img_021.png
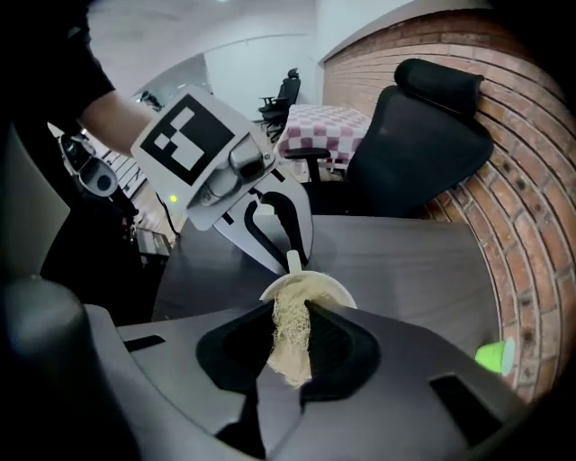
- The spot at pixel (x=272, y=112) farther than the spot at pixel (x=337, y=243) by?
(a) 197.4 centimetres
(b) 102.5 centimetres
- a
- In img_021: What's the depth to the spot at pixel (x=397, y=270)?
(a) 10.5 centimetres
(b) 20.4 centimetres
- b
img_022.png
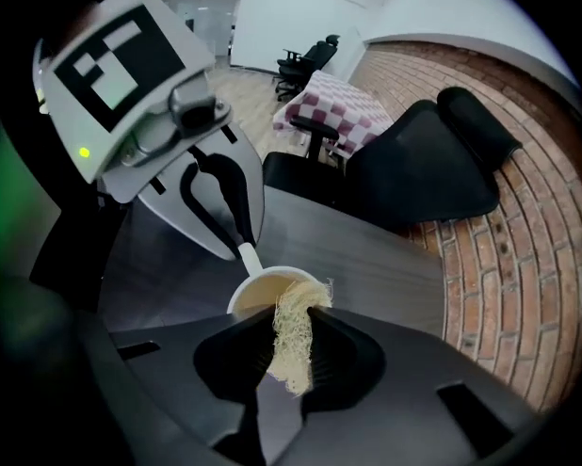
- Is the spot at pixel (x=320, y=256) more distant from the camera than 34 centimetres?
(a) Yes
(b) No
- b
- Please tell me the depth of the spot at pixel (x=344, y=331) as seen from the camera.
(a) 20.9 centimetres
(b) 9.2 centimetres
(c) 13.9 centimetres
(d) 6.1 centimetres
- d
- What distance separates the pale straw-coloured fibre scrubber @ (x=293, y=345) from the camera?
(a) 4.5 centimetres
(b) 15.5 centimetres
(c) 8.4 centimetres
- c
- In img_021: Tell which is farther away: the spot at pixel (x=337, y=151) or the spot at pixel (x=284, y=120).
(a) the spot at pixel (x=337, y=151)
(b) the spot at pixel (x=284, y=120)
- b
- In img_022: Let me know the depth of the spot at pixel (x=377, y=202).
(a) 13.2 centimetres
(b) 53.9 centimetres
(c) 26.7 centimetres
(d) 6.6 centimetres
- b
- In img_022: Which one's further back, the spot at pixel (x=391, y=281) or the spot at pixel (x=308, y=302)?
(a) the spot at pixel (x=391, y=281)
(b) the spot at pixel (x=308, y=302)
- a
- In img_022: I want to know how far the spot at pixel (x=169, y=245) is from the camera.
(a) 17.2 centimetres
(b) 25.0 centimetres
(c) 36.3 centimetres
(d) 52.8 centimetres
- a
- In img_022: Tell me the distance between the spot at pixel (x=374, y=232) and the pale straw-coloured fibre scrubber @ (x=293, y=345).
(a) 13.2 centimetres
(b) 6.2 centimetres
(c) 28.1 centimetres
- c
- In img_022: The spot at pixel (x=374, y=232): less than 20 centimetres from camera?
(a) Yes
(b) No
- b
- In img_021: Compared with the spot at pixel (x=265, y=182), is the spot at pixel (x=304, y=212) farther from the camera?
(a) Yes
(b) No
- a
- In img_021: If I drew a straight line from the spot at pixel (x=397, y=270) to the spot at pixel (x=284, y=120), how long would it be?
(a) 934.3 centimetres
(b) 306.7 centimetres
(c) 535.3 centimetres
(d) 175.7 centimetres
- b
